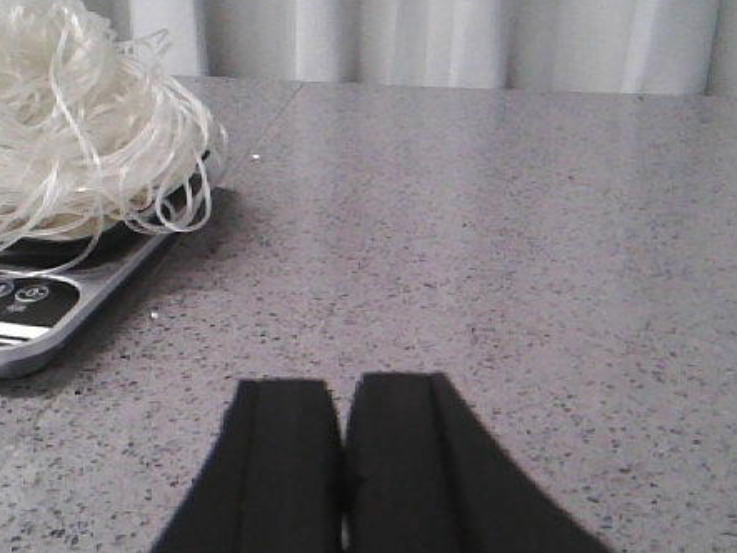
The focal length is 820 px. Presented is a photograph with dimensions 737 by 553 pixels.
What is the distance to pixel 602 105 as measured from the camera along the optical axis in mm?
658

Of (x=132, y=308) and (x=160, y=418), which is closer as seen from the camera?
(x=160, y=418)

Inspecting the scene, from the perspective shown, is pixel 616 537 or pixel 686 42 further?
pixel 686 42

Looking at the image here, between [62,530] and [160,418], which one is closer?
[62,530]

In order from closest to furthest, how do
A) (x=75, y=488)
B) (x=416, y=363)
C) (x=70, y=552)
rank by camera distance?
(x=70, y=552) < (x=75, y=488) < (x=416, y=363)

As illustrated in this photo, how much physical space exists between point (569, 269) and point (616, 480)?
0.486 feet

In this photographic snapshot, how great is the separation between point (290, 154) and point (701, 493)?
0.344 m

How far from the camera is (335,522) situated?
0.082 meters

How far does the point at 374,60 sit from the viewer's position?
721mm

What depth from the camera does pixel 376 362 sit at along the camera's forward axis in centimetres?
31.7

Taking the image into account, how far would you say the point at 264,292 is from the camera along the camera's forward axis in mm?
363

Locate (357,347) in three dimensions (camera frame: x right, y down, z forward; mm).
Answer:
(-4, 28, 326)

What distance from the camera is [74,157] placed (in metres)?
0.324

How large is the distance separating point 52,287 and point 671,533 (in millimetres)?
229

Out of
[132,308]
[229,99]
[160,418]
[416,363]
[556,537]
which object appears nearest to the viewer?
[556,537]

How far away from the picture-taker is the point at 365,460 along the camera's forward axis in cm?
9.1

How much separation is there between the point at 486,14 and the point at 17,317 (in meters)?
0.501

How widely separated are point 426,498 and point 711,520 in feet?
0.647

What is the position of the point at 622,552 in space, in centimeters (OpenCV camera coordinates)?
(7.0, 7.6, 24.0)

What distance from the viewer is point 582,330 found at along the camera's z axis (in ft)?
1.131

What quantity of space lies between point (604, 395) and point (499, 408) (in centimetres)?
4.0

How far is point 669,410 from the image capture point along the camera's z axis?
0.982 feet

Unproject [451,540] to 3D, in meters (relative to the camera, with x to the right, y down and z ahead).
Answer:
(0.008, 0.025, 0.080)
